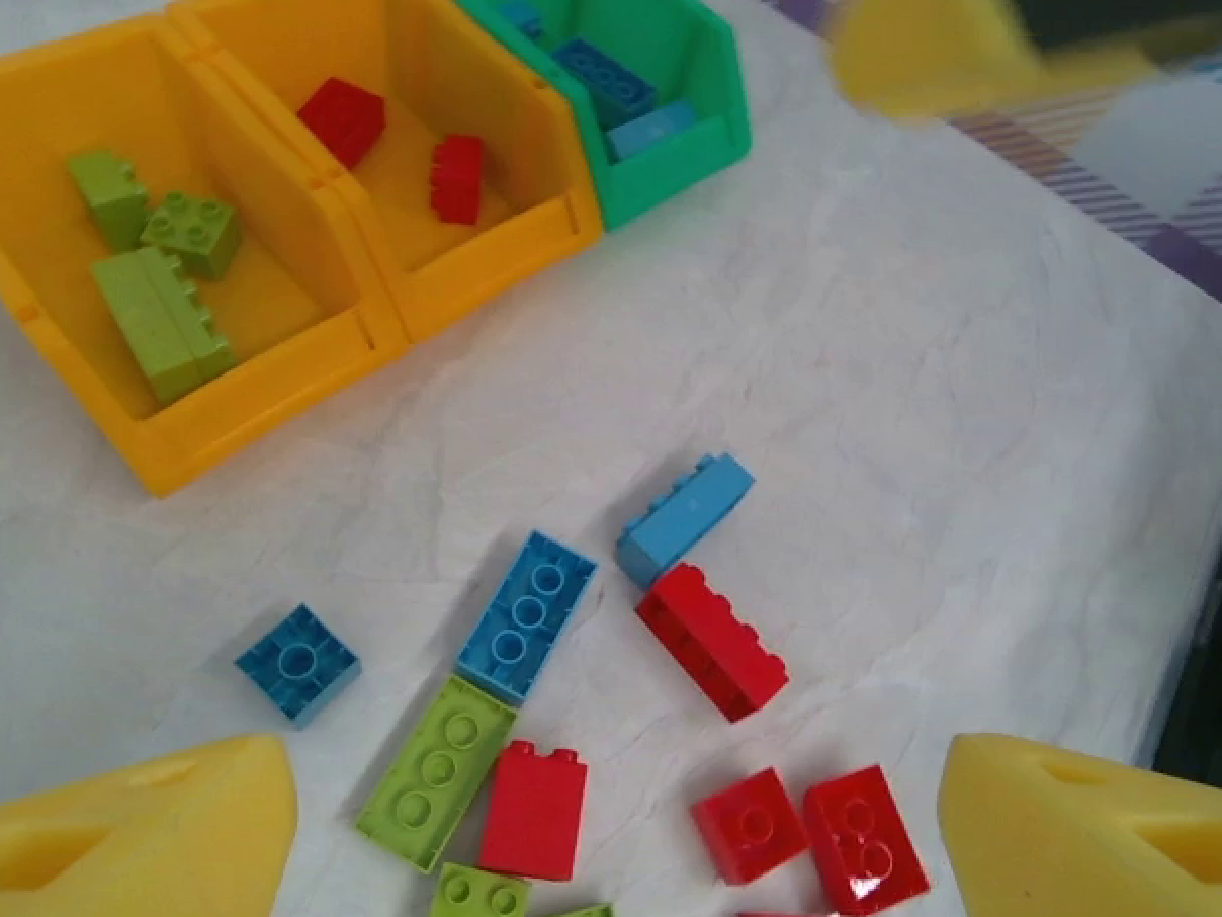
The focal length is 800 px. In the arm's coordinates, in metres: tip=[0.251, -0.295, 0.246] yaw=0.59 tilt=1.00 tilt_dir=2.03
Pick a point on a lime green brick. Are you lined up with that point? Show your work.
Lime green brick: at (433, 778)
Spot straight below the gripper: (491, 884)
Gap right in the image ≈ -0.023 m
Gap up in the image ≈ 0.036 m
Image right, in the arm's axes = (cos(yaw), sin(yaw)) = (cos(0.59), sin(0.59)) = (0.831, 0.556)
Image up, in the arm's axes = (-sin(yaw), cos(yaw)) = (-0.556, 0.831)
Move = gap right · image right + gap up · image up = -0.023 · (0.831, 0.556) + 0.036 · (-0.556, 0.831) = (-0.039, 0.017) m
New position = tip + move = (0.251, -0.295) + (-0.039, 0.017) = (0.212, -0.278) m
Length of the move = √((-0.039)² + 0.017²) = 0.043 m
Lined up (within 0.02 m)? 0.043 ≥ 0.02, so no
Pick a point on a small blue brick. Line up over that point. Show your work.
Small blue brick: at (300, 664)
Spot straight below the gripper: (491, 884)
Gap right in the image ≈ -0.075 m
Gap up in the image ≈ 0.072 m
Image right, in the arm's axes = (cos(yaw), sin(yaw)) = (cos(0.59), sin(0.59)) = (0.831, 0.556)
Image up, in the arm's axes = (-sin(yaw), cos(yaw)) = (-0.556, 0.831)
Move = gap right · image right + gap up · image up = -0.075 · (0.831, 0.556) + 0.072 · (-0.556, 0.831) = (-0.102, 0.018) m
New position = tip + move = (0.251, -0.295) + (-0.102, 0.018) = (0.149, -0.277) m
Length of the move = √((-0.102)² + 0.018²) = 0.104 m
Lined up before the move (within 0.02 m)? 0.104 ≥ 0.02, so no
